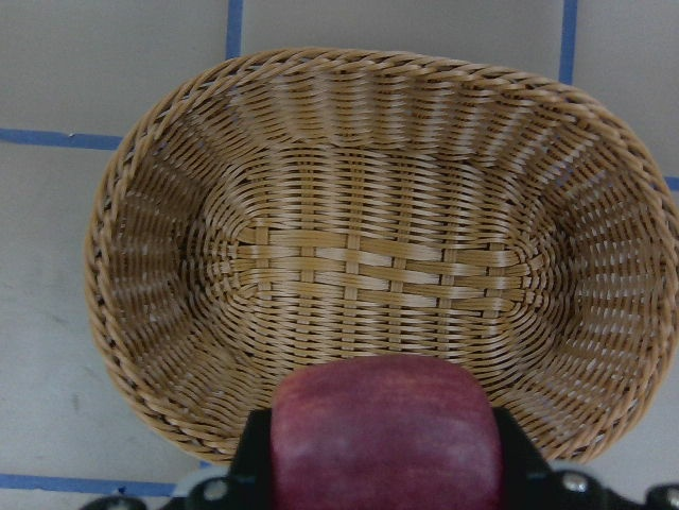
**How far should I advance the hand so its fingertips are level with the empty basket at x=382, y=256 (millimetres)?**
179 mm

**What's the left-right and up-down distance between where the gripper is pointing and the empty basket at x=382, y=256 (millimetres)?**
15 mm to the right / 37 mm up

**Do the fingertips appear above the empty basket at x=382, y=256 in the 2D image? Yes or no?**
no

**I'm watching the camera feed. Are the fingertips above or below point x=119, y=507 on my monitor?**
above

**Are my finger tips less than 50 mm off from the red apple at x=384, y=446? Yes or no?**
yes

